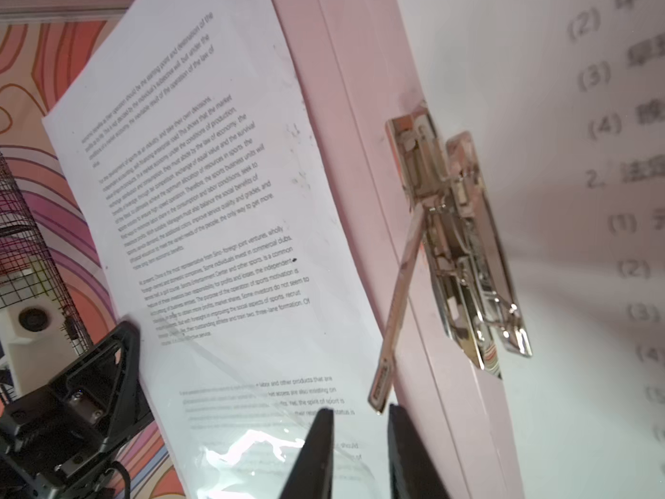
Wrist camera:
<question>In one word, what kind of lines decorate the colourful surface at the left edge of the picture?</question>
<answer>Wavy</answer>
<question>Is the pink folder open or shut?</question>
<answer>It is open.</answer>
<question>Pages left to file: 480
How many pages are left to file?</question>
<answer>There are 480 pages left to file.</answer>
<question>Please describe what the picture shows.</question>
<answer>The picture shows white printed pages with a pink folder and its metal clip, viewed from above a dark gripper, with a black device and a wire mesh object at the left.</answer>
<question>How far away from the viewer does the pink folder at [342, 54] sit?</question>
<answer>I'd estimate 13.5 cm.</answer>
